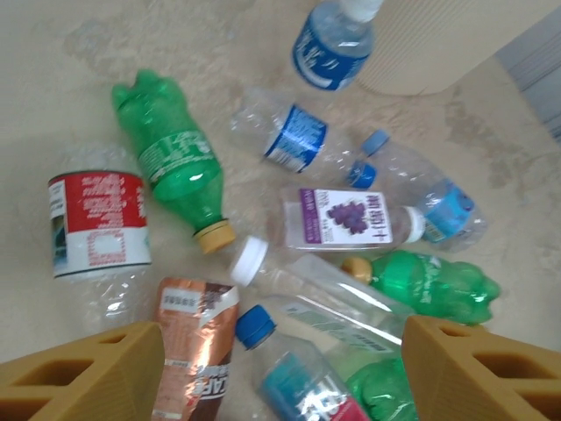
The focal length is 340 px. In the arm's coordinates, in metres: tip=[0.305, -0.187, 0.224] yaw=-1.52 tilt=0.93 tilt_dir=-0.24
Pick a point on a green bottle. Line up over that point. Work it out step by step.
Green bottle: pixel (180, 166)
Spot straight below the gripper: (199, 348)
Gap right in the image ≈ -0.028 m
Gap up in the image ≈ 0.128 m
Image right, in the arm's axes = (cos(yaw), sin(yaw)) = (cos(-1.52), sin(-1.52)) = (0.051, -0.999)
Image up, in the arm's axes = (-sin(yaw), cos(yaw)) = (0.999, 0.051)
Move = gap right * image right + gap up * image up = -0.028 * (0.051, -0.999) + 0.128 * (0.999, 0.051) = (0.126, 0.035) m
New position = tip + move = (0.305, -0.187) + (0.126, 0.035) = (0.431, -0.152) m
Distance to move = sqrt(0.126^2 + 0.035^2) = 0.131 m
Lined up before the move (within 0.02 m)? 0.131 >= 0.02, so no
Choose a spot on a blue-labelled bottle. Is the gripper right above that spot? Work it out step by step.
Blue-labelled bottle: pixel (334, 46)
Spot straight below the gripper: (199, 348)
Gap right in the image ≈ 0.078 m
Gap up in the image ≈ 0.229 m
Image right, in the arm's axes = (cos(yaw), sin(yaw)) = (cos(-1.52), sin(-1.52)) = (0.051, -0.999)
Image up, in the arm's axes = (-sin(yaw), cos(yaw)) = (0.999, 0.051)
Move = gap right * image right + gap up * image up = 0.078 * (0.051, -0.999) + 0.229 * (0.999, 0.051) = (0.233, -0.066) m
New position = tip + move = (0.305, -0.187) + (0.233, -0.066) = (0.538, -0.253) m
Distance to move = sqrt(0.233^2 + (-0.066)^2) = 0.242 m
Lined up (within 0.02 m)? 0.242 >= 0.02, so no
